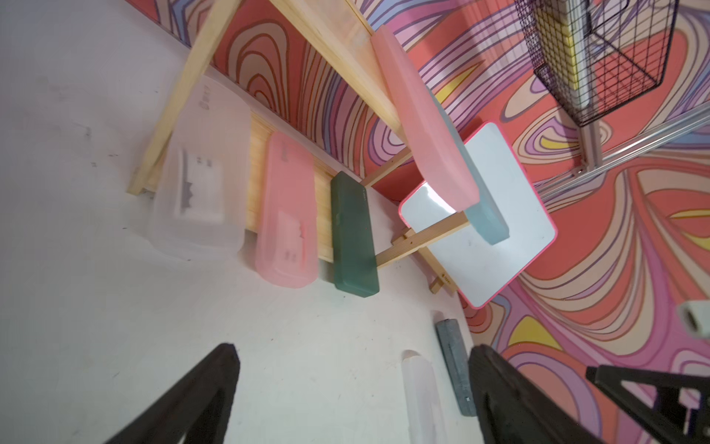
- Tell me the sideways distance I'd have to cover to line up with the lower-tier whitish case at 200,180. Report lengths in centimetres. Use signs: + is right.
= -14.9
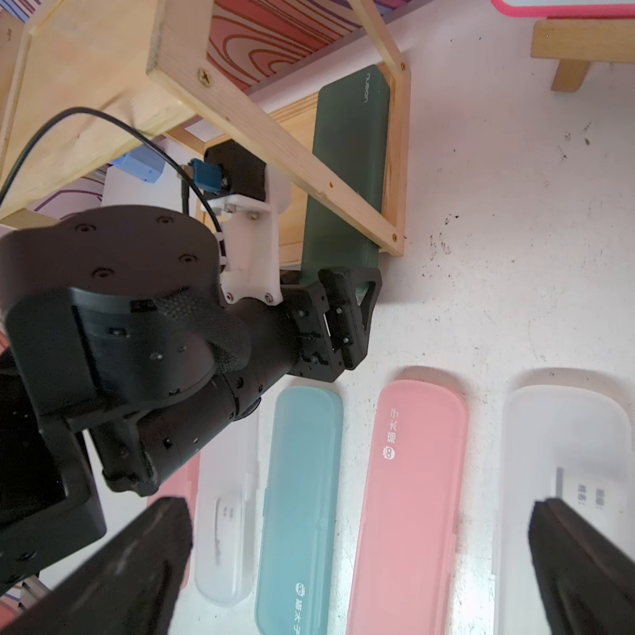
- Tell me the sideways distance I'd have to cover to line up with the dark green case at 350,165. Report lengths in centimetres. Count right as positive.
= -1.6
